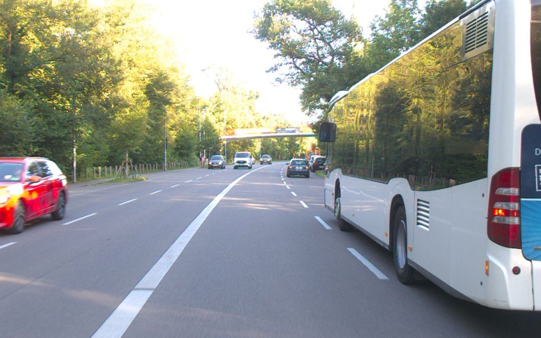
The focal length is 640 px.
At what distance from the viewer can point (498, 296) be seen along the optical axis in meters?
5.04

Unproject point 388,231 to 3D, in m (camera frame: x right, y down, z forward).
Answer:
(1.66, 0.84, 9.14)

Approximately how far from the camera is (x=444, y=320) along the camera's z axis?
6347 mm

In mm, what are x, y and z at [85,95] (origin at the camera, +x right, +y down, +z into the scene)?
(-11119, -4220, 38506)

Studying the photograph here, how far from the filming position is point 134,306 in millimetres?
6660

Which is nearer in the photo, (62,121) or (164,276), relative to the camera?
(164,276)

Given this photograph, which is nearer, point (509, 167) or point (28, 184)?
point (509, 167)

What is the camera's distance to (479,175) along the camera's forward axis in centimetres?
522

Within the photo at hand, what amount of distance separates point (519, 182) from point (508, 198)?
0.65ft

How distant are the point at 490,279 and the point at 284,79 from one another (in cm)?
5355

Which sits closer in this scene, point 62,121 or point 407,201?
point 407,201

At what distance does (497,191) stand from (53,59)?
3203cm

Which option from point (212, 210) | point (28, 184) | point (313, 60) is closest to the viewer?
point (28, 184)

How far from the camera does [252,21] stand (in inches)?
2254

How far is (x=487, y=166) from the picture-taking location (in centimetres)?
527

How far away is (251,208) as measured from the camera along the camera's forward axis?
19364mm

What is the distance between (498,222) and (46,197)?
37.7ft

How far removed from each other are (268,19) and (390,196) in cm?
4960

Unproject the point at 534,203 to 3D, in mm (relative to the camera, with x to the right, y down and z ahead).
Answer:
(1814, 228, 4481)

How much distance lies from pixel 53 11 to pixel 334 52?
25535mm

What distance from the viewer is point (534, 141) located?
440 centimetres

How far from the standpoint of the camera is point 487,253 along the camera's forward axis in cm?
524

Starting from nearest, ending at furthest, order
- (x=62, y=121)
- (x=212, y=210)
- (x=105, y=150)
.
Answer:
(x=212, y=210) < (x=62, y=121) < (x=105, y=150)
